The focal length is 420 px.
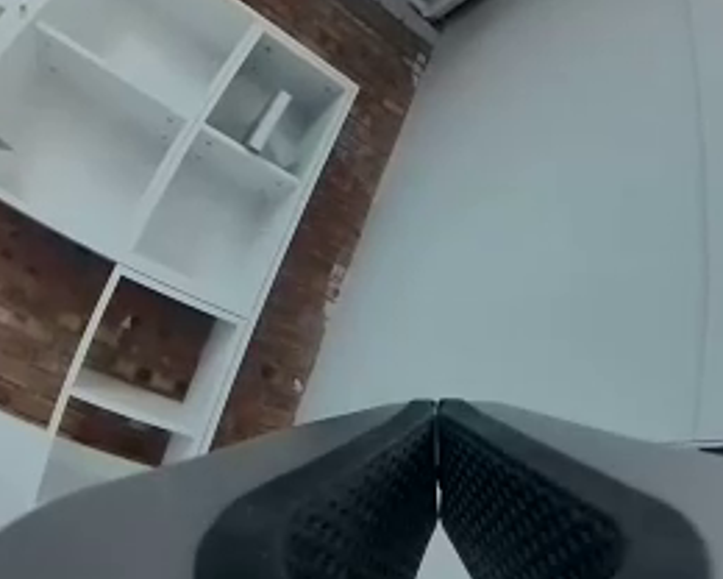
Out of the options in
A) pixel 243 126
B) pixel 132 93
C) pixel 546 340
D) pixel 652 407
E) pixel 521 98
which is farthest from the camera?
pixel 243 126

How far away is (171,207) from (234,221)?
0.166 metres

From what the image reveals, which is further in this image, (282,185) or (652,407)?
(282,185)

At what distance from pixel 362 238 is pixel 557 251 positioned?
74.0 cm

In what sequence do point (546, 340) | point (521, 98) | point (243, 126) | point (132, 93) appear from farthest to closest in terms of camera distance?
point (243, 126), point (521, 98), point (132, 93), point (546, 340)

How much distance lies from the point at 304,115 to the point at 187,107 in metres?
0.328

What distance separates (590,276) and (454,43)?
1.215m

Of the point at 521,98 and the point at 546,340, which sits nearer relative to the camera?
the point at 546,340

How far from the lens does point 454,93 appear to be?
4.080 feet

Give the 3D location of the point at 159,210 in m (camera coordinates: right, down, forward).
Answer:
(-0.501, -0.181, 0.998)

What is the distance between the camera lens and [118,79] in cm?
74.2

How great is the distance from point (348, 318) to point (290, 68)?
705 mm

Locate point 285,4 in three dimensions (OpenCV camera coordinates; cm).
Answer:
(-28.8, -93.6, 120.9)

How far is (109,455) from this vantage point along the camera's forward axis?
952 mm

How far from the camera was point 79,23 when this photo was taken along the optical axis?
0.827 metres

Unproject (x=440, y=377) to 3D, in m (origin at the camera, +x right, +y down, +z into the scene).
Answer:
(0.155, 0.179, 0.842)

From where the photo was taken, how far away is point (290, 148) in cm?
112.7

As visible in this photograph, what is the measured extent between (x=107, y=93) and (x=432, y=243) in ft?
2.751

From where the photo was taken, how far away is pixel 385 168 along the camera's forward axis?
1.419 meters

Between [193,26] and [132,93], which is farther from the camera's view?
[193,26]

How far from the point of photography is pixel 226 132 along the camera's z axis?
1.078m

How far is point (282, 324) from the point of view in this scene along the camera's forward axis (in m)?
1.243

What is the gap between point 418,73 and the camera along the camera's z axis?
58.87 inches
